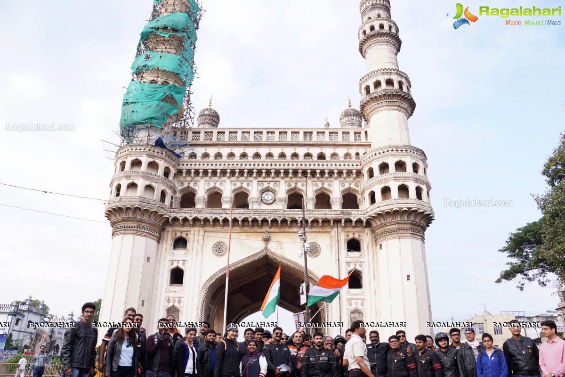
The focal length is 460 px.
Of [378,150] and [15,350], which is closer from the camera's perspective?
[378,150]

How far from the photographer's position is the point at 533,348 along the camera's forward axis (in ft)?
30.6

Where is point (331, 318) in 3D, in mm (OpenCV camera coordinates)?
(2713, 7221, 25656)

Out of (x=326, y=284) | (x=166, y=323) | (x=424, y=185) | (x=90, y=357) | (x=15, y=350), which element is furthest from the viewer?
(x=15, y=350)

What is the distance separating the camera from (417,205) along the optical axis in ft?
85.8

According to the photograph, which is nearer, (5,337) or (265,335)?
(265,335)

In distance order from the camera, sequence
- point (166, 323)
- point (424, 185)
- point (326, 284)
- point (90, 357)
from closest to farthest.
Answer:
point (90, 357) → point (166, 323) → point (326, 284) → point (424, 185)

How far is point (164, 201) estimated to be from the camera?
91.4ft

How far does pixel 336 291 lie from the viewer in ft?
68.1

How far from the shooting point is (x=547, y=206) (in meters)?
22.5

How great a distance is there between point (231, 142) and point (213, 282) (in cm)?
931

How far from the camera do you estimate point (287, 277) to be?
29328 mm

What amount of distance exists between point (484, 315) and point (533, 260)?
1246 inches

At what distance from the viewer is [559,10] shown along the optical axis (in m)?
20.7

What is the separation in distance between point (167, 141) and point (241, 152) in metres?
4.85

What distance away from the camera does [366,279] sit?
1037 inches

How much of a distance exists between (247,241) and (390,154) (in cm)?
1009

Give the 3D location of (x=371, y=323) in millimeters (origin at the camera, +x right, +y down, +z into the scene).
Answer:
(4852, 7310, 25062)

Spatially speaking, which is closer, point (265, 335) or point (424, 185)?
point (265, 335)

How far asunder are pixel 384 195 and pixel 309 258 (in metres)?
5.92

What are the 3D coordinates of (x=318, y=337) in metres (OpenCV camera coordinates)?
(0.77, 3.20, 9.94)

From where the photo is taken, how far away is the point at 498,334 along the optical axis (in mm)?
54562

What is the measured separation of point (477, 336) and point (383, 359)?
4590 centimetres
